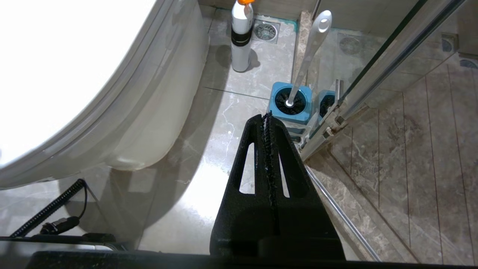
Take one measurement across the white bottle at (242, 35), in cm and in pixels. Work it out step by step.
Physical span: about 6.0 cm
Edge pixels: (231, 35), (251, 36)
Span in the image = sqrt((251 - 231)^2 + (36 - 35)^2) = 20 px
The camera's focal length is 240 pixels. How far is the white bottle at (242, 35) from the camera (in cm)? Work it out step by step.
Depth = focal length * physical span / span in the image = 240 * 6.0 / 20 = 72.0 cm
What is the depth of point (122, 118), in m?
0.391
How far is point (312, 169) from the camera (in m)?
0.683
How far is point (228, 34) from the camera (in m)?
0.916
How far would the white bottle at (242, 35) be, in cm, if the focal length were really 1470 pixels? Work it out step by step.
Depth = focal length * physical span / span in the image = 1470 * 6.0 / 20 = 441.0 cm
